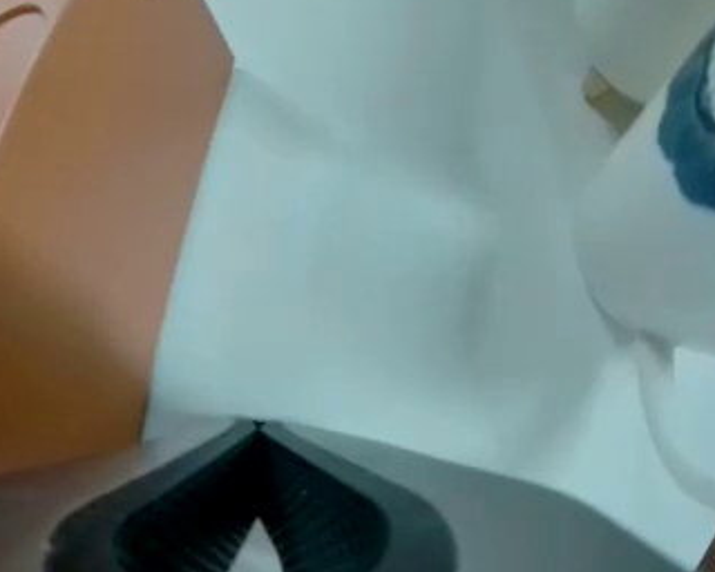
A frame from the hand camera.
Q1. depth of point <412, 166>
(in meters)
A1. 0.114m

Q2. Range to point <316, 27>? (in meters)
A2. 0.122m

Q3. Is point <501, 166> in excess of 0.05m from the lens? True or false?
A3. true

